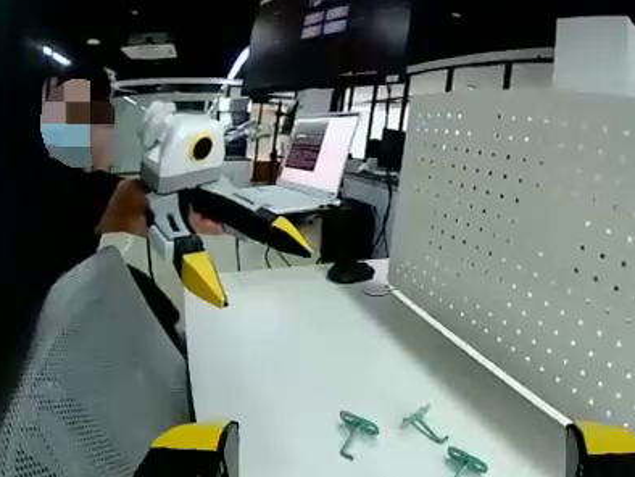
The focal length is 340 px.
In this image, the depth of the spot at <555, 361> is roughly 299 mm.
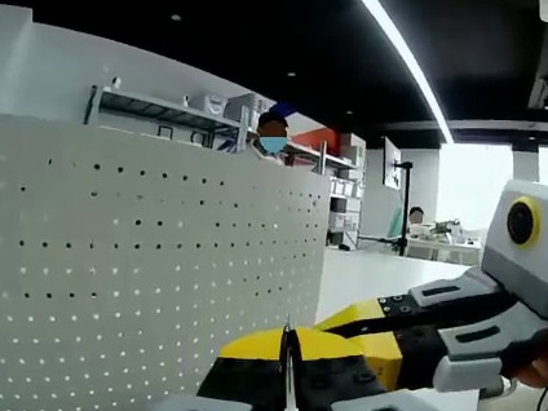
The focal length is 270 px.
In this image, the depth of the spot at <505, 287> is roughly 116 mm.
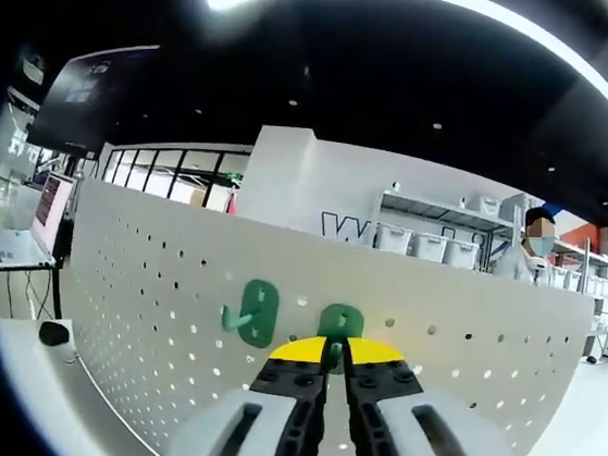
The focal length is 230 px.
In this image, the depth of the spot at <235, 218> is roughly 151 mm.
